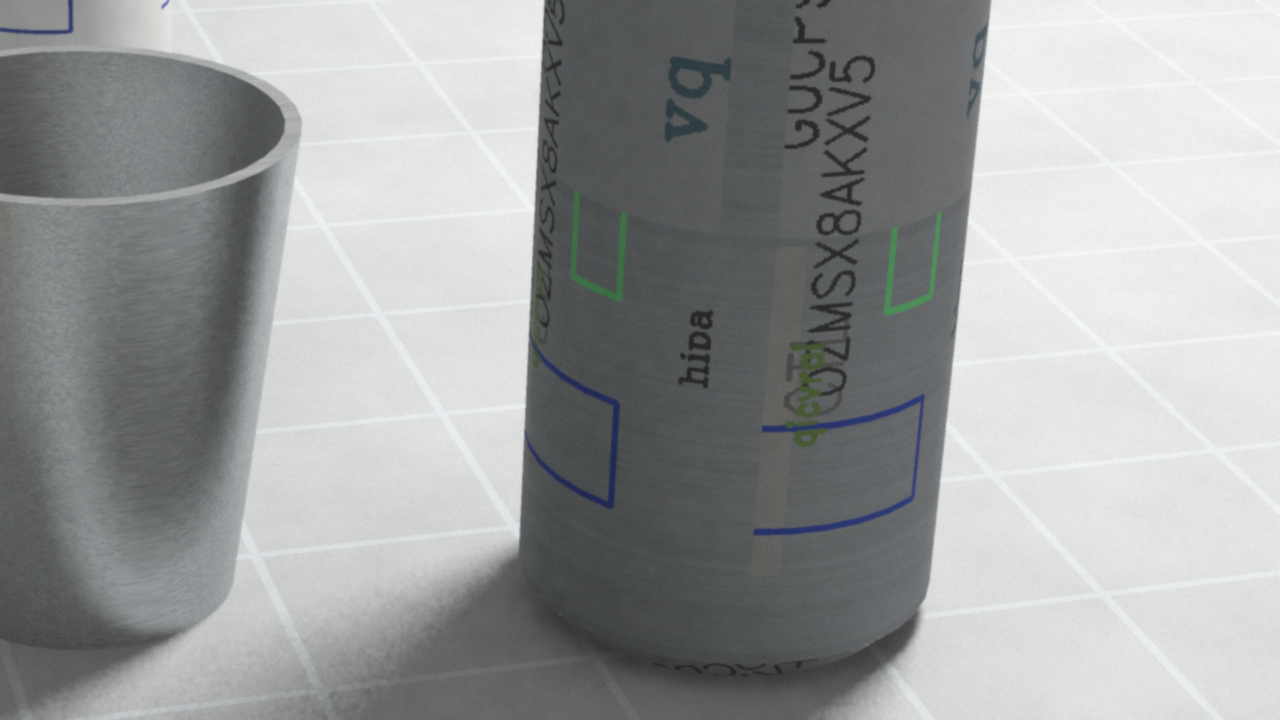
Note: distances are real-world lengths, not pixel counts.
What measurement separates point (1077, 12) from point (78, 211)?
468mm

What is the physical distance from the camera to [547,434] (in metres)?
0.599

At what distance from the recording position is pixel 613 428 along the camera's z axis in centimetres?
58.3

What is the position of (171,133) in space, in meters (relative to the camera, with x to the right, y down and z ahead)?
(-0.088, -0.042, 0.619)

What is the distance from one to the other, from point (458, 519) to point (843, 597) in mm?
93

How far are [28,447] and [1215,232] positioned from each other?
1.128ft

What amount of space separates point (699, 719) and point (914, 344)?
0.252 feet

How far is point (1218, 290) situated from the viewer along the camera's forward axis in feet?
2.548

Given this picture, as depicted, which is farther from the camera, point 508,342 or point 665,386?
point 508,342

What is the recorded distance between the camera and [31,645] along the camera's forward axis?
0.598 metres

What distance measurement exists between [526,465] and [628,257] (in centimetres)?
6.1

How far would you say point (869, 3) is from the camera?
545 mm

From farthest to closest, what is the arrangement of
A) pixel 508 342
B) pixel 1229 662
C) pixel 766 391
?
pixel 508 342, pixel 1229 662, pixel 766 391

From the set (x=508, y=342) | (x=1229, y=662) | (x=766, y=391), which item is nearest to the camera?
(x=766, y=391)

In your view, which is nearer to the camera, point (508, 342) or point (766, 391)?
point (766, 391)

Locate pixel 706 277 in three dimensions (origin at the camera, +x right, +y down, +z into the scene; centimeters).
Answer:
(1.1, -1.4, 56.4)

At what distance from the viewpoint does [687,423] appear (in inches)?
22.67

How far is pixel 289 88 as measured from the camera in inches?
33.98

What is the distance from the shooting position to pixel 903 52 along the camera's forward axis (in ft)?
1.811

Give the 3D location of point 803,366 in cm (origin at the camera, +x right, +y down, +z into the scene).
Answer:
(2.8, 0.1, 57.1)

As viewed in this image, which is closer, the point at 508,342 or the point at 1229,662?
the point at 1229,662

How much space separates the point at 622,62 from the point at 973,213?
270 mm

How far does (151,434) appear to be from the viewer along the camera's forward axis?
57.7cm
